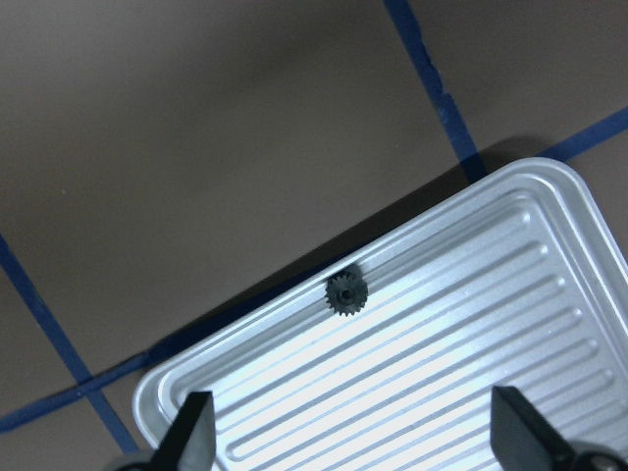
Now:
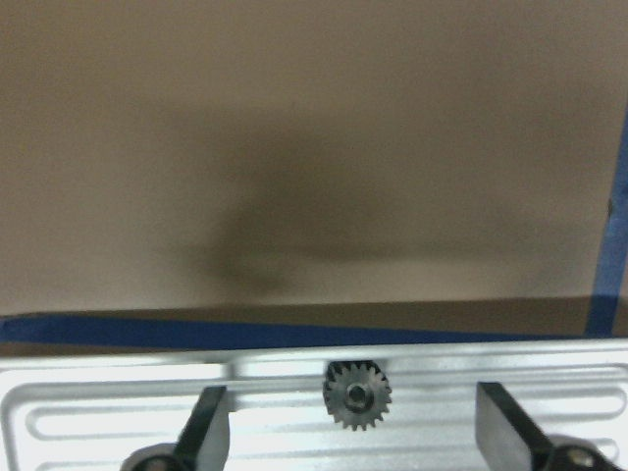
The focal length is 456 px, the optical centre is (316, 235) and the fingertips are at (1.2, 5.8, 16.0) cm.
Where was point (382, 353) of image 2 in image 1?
[351, 260]
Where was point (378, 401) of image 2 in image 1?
[358, 294]
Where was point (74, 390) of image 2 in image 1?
[201, 371]
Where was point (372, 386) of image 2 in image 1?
[350, 285]
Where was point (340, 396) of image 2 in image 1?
[335, 300]
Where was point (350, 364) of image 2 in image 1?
[334, 279]
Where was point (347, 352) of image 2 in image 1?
[333, 269]
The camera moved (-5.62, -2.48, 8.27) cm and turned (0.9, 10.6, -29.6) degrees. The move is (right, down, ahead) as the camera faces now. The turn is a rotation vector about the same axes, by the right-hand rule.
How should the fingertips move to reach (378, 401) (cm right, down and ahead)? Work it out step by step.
In image 1: (358, 294)
Lens distortion: small
With the camera's turn undone = (358, 294) rotated by (-0.9, -10.6, 29.6) degrees = (240, 293)
Disparity in x = 240 - 378 = -138 px
Pixels from centre = 240 - 316 = -76 px
Depth = (focal length * move right - pixels from centre * move ahead) / disparity = (456 * (-5.62) - (-76) * 8.27) / (-138) = (-2562.72 - (-628.52)) / (-138) = -1934.2 / (-138) = 14.0 cm
Right of the camera = (x - centre x) * depth / focal length = (378 - 316) * 14.0 / 456 = 1.9 cm
Down from the camera = (y - centre y) * depth / focal length = (401 - 235) * 14.0 / 456 = 5.1 cm
Offset = (right, down, depth) - fingertips = (1.9, 5.1, 14.0) - (1.2, 5.8, 16.0) = (0.7, -0.7, -2.0) cm
If I closed now, would that point be between the fingertips? yes
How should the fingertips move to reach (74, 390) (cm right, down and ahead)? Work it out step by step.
In image 1: (201, 371)
Lens distortion: small
With the camera's turn undone = (201, 371) rotated by (-0.9, -10.6, 29.6) degrees = (48, 286)
Disparity in y = 286 - 390 = -104 px
Pixels from centre = 286 - 235 = 51 px
Depth = (focal length * move down - pixels from centre * move ahead) / disparity = (456 * (-2.48) - 51 * 8.27) / (-104) = (-1130.88 - 421.77) / (-104) = -1552.65 / (-104) = 14.9 cm
Right of the camera = (x - centre x) * depth / focal length = (74 - 316) * 14.9 / 456 = -7.9 cm
Down from the camera = (y - centre y) * depth / focal length = (390 - 235) * 14.9 / 456 = 5.1 cm
Offset = (right, down, depth) - fingertips = (-7.9, 5.1, 14.9) - (1.2, 5.8, 16.0) = (-9.1, -0.7, -1.1) cm
If I closed now, would that point be between the fingertips? no
